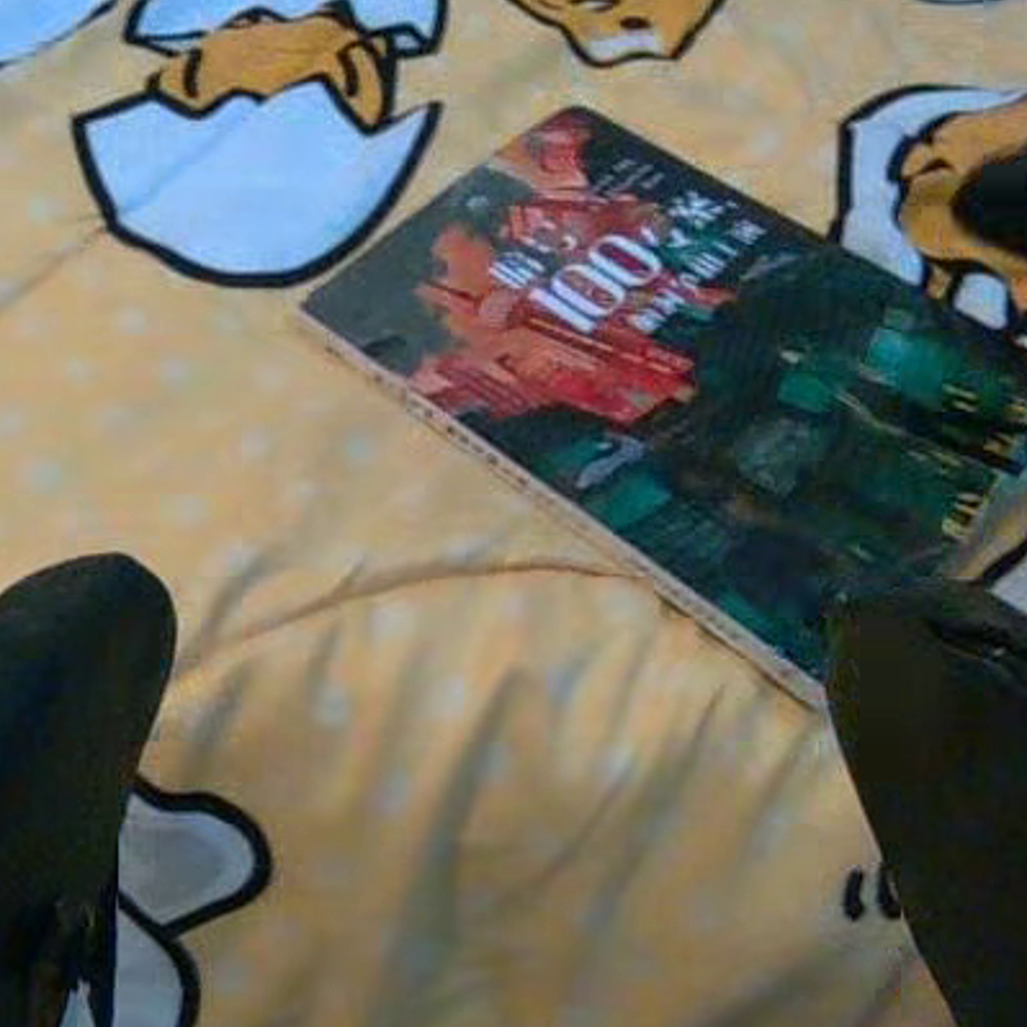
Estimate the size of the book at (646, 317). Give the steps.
True size ≈ 20.3 cm
Opposite edges: (459, 177), (956, 549)
Size in the image = √((956 − 459)² + (549 − 177)²) = 621 px
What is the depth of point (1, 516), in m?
0.28
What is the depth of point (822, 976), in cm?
27.9
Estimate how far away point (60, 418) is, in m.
0.31
